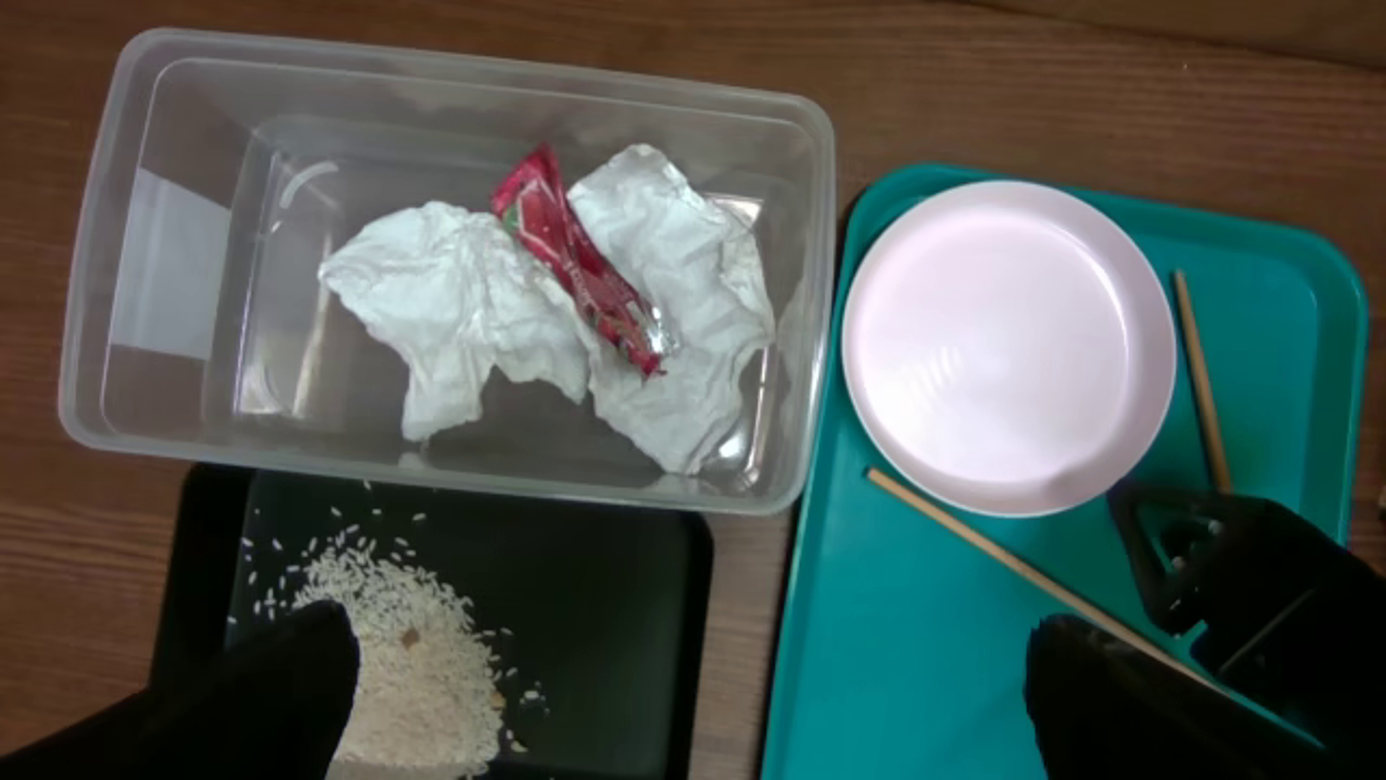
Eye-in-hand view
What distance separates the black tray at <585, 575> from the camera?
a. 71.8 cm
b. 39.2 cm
b
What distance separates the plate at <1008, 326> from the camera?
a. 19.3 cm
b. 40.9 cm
b
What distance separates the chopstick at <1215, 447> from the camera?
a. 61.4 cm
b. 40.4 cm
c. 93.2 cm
b
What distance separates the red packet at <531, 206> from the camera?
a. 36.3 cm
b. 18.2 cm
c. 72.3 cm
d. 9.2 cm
a
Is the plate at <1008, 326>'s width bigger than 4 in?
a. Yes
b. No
a
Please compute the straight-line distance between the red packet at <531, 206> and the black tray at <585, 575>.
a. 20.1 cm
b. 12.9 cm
a
